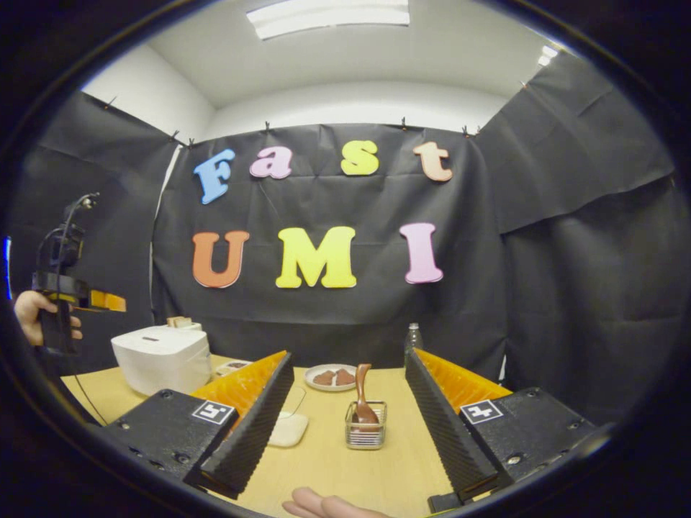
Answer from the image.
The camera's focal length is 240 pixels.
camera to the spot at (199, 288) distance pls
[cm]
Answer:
around 91 centimetres
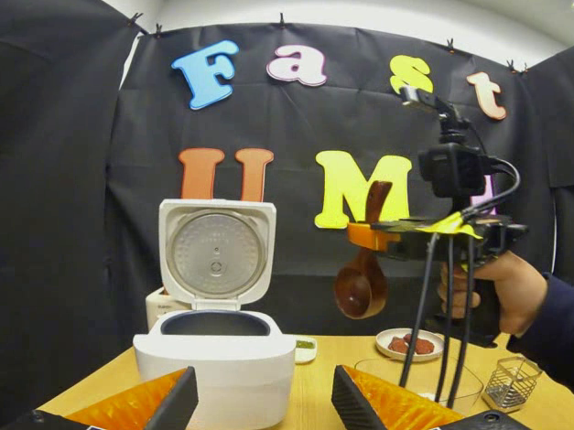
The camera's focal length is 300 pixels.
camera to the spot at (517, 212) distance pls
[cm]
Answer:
around 82 centimetres
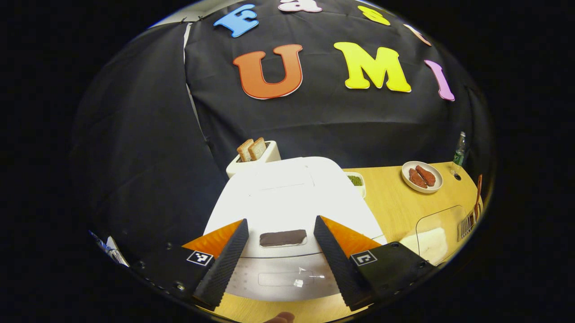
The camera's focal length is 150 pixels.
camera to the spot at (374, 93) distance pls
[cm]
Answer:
around 44 centimetres
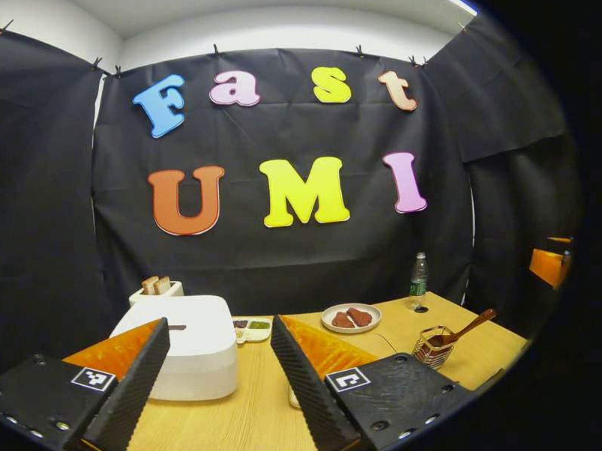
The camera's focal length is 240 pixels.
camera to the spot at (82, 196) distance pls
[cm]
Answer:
around 61 centimetres
